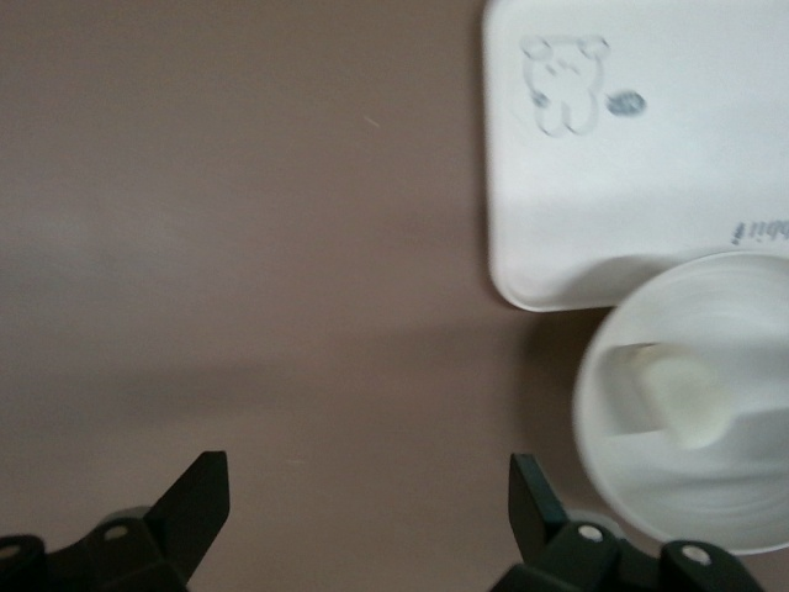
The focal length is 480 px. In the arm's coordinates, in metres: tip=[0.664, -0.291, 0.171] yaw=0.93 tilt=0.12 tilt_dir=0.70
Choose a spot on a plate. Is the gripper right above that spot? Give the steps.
Plate: pixel (740, 492)
Where the gripper would land: (356, 362)
Offset right in the picture: about 0.288 m
Offset up in the picture: about -0.111 m
Picture right, in the arm's axes = (cos(yaw), sin(yaw)) = (cos(0.93), sin(0.93)) = (0.598, 0.802)
Picture up, in the arm's axes = (-sin(yaw), cos(yaw)) = (-0.802, 0.598)
Move = offset right * picture right + offset up * picture up = 0.288 * (0.598, 0.802) + (-0.111) * (-0.802, 0.598) = (0.261, 0.165) m
Goal = tip + move = (0.664, -0.291) + (0.261, 0.165) = (0.925, -0.126) m
Length of the move = sqrt(0.261^2 + 0.165^2) = 0.309 m
Lined up (within 0.02 m)? 0.309 >= 0.02, so no
